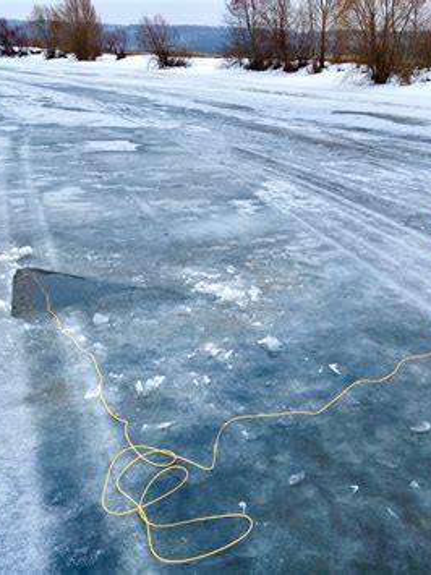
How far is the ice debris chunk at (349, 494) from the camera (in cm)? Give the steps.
Endpoints: (335, 492), (358, 492)
Physical span ≈ 9.7 cm
Span in the image = 358 - 335 = 23 px
Focal length ≈ 560 px
Depth = focal length · physical span / span in the image = 560 · 9.7 / 23 = 236.2 cm
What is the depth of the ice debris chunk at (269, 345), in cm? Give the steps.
Endpoints: (257, 344), (282, 344)
Physical span ≈ 15.4 cm
Span in the image = 282 - 257 = 25 px
Depth = focal length · physical span / span in the image = 560 · 15.4 / 25 = 345.0 cm
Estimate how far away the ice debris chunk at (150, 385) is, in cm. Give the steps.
Endpoints: (134, 388), (165, 380)
Physical span ≈ 17.3 cm
Span in the image = √((165 - 134)² + (388 - 380)²) = 32 px
Depth = focal length · physical span / span in the image = 560 · 17.3 / 32 = 302.8 cm
